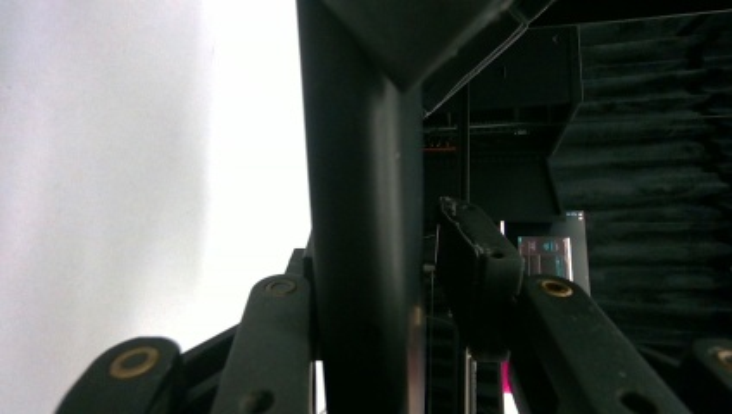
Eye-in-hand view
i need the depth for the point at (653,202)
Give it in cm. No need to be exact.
201
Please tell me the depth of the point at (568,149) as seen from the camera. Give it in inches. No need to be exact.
82
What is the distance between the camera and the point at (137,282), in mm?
159
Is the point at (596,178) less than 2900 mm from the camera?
yes
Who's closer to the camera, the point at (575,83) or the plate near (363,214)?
plate near (363,214)
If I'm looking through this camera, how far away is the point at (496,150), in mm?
1946
